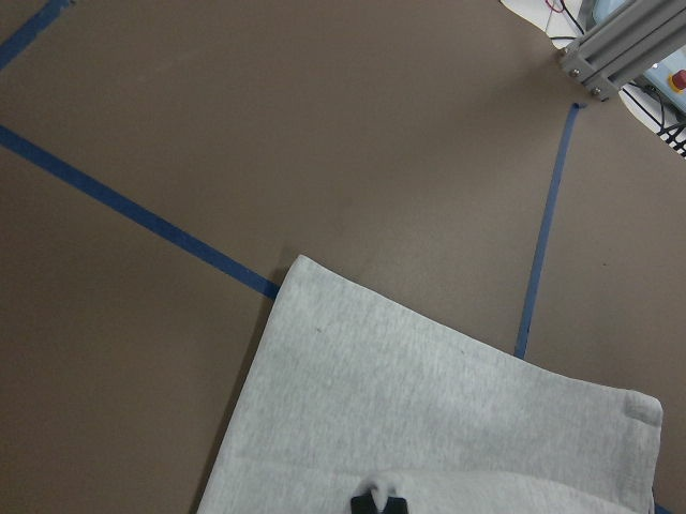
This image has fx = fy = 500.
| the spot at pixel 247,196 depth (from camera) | 33.2 centimeters |
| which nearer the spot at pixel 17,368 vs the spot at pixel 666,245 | the spot at pixel 17,368 |
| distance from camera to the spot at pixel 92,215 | 28.6 centimeters |
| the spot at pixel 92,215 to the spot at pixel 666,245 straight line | 53.1 centimeters |
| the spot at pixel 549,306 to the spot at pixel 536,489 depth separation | 7.5 centimeters |
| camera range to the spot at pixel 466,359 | 36.4 centimeters |
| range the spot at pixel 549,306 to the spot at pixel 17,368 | 37.5 centimeters |
